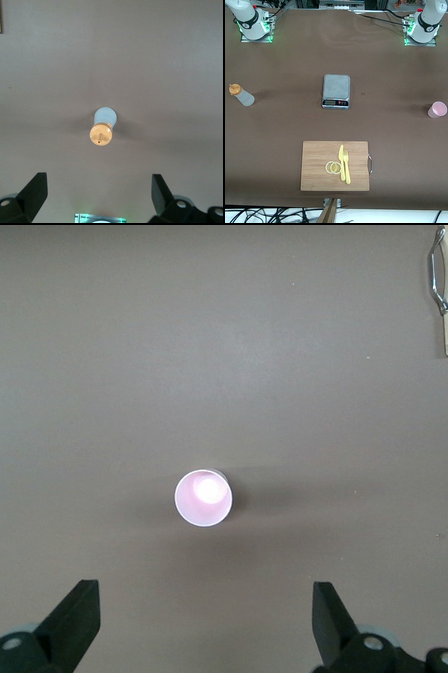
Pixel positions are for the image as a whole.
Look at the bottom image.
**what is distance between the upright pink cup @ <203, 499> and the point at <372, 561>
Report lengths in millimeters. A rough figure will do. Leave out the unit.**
282

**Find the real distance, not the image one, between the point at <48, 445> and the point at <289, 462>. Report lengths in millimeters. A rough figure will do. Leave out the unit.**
376

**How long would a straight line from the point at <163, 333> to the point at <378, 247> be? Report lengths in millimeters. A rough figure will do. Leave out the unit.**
333

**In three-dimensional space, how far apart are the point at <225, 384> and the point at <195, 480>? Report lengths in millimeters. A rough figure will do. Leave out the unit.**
152

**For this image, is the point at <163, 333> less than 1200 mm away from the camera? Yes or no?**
yes

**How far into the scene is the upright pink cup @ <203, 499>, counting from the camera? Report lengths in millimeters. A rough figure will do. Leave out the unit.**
558

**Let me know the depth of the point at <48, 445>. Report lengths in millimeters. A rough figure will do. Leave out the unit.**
570

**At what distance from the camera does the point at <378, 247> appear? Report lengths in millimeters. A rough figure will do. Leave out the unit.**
510

